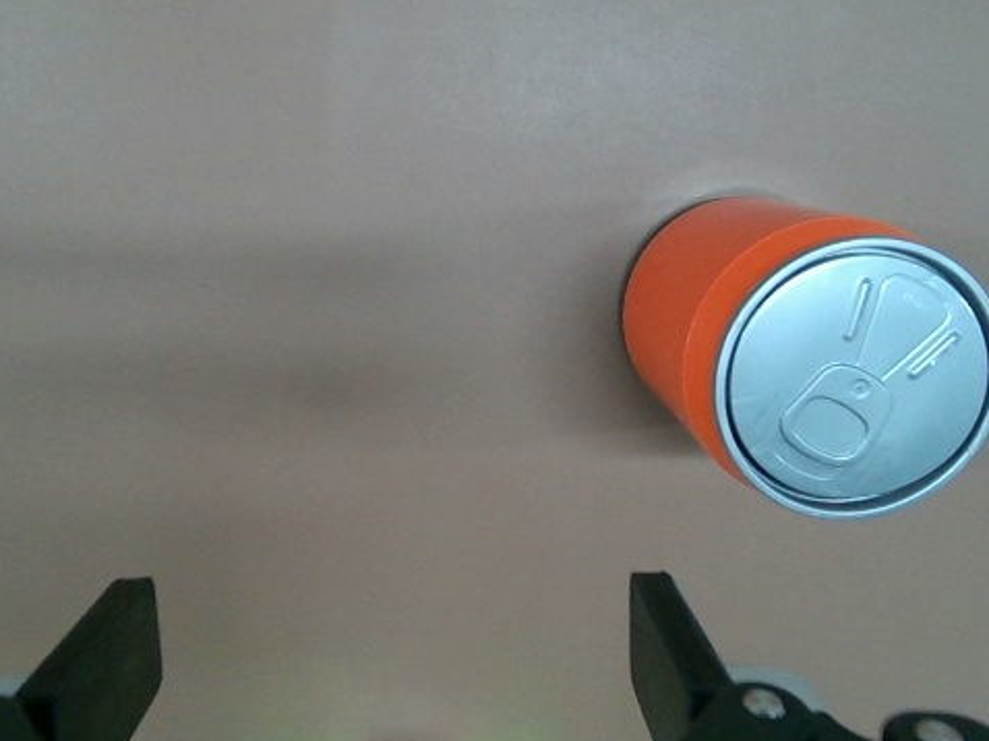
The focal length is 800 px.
end effector lateral offset to the grey pull-tab lid at (x=859, y=390) = right: 24.3 cm
the grey pull-tab lid at (x=859, y=390) camera range = 44.3 cm
